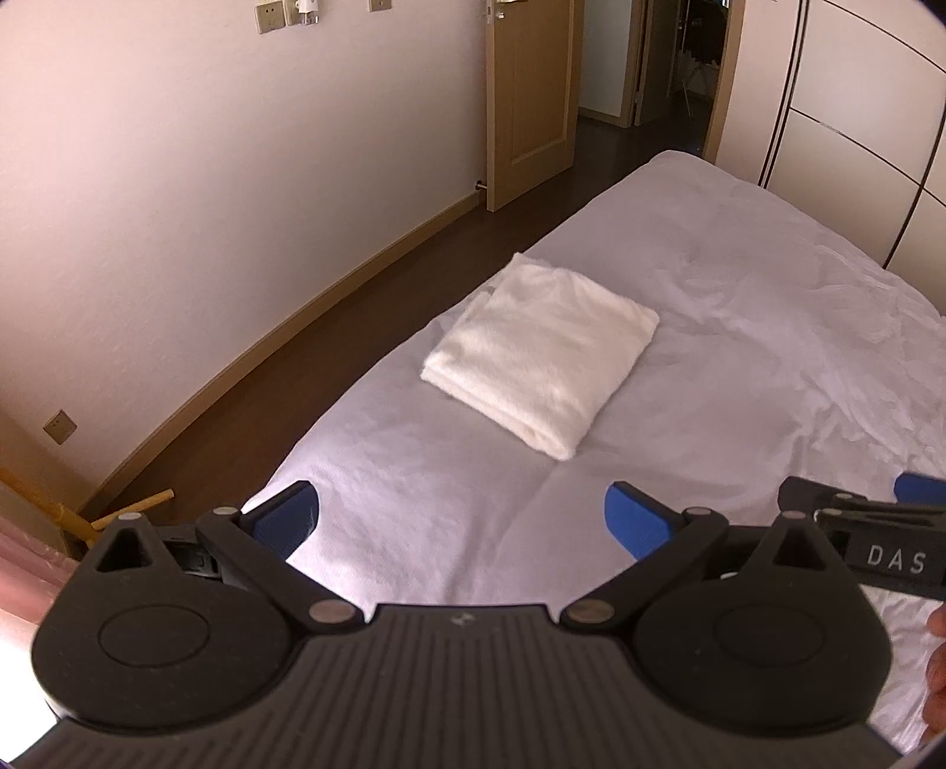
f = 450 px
Prompt: If I exchange the positions of the dark floor strip at pixel [331, 355] and the wooden door at pixel [530, 101], which way does the dark floor strip at pixel [331, 355] travel in this photo, left or right?
[1] right [2] left
Response: [1] right

Prompt: To approach the dark floor strip at pixel [331, 355] from the side away from the wooden door at pixel [530, 101], do I come in from the right or left, in the camera view?
[1] right [2] left
Response: [2] left

